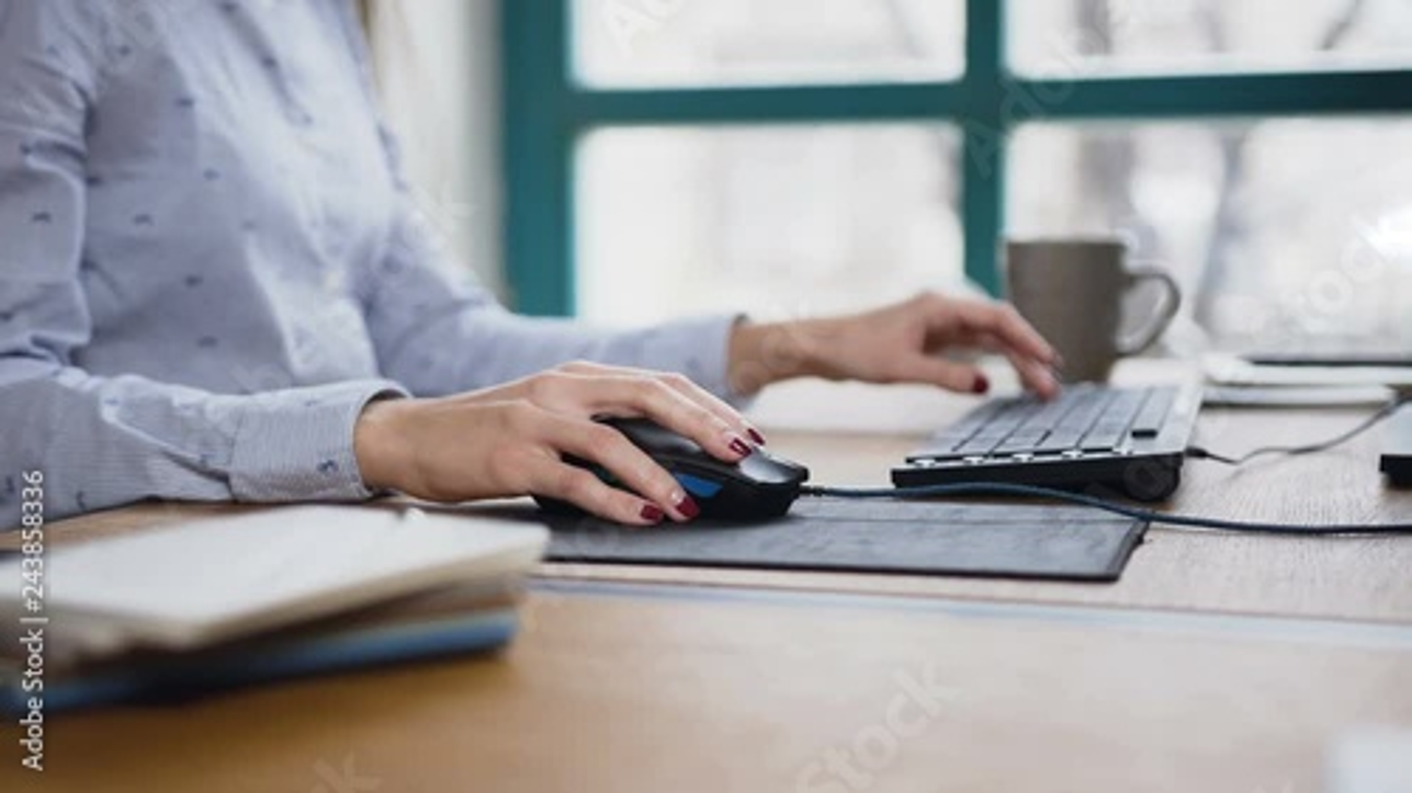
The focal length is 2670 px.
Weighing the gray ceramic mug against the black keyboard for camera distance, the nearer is the black keyboard.
